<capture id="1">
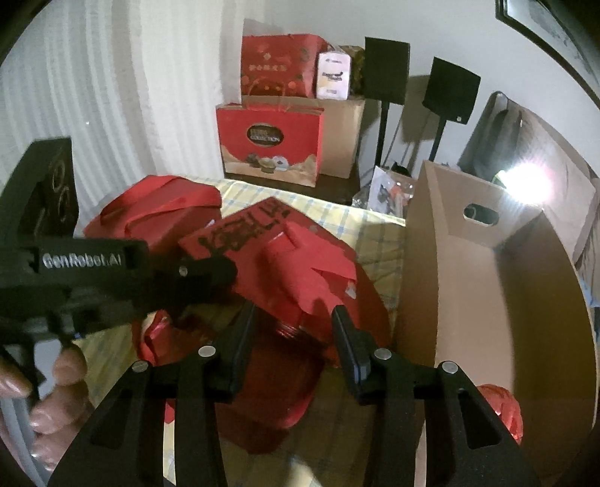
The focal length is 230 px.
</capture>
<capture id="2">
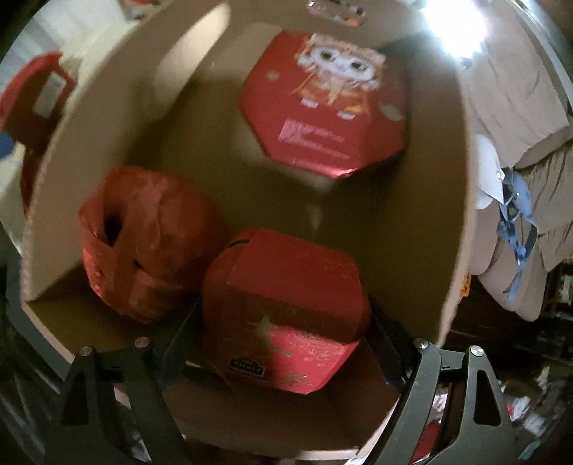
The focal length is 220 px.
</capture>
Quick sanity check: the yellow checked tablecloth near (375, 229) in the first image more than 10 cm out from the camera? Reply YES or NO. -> YES
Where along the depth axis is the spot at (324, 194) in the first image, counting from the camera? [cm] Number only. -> 69
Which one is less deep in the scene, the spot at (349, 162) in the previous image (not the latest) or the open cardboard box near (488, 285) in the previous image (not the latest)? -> open cardboard box near (488, 285) in the previous image (not the latest)
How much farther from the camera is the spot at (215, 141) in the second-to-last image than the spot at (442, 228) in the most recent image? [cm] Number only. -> 47
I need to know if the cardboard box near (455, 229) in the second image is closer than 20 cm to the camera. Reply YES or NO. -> YES
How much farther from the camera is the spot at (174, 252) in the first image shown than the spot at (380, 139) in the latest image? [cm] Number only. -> 3
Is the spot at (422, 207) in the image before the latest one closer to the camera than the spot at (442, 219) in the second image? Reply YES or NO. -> NO
